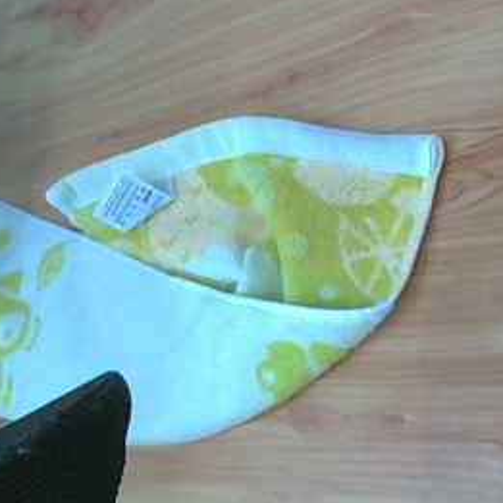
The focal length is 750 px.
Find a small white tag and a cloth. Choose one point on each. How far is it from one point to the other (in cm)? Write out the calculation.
Small white tag: at (132, 199), depth ≈ 39.8 cm
Cloth: at (243, 290), depth ≈ 36.5 cm
Gap in the image plane ≈ 8.1 cm
Depth gap = 39.8 - 36.5 = 3.3 cm
Total distance = √(gap in the image plane² + depth gap²) = √(8.1² + 3.3²) = 8.7 cm
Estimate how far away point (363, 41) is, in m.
0.38
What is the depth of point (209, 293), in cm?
38.8
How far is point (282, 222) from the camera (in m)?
0.35
